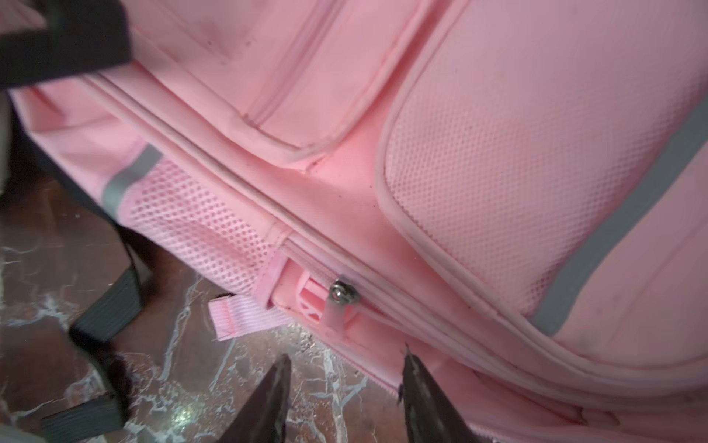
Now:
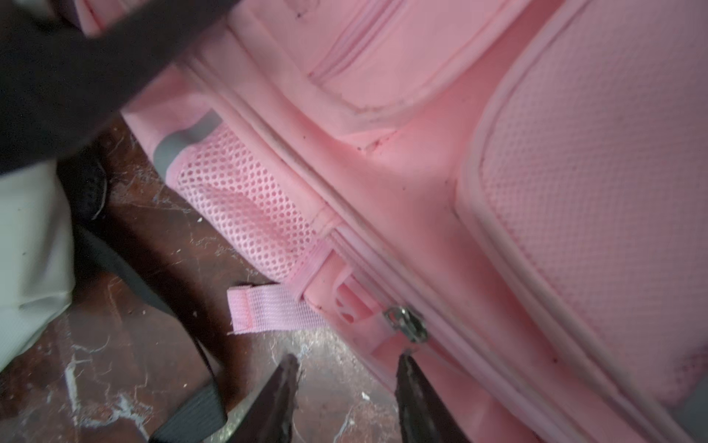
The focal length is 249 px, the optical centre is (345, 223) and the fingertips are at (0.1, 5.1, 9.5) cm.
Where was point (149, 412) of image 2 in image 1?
[74, 310]
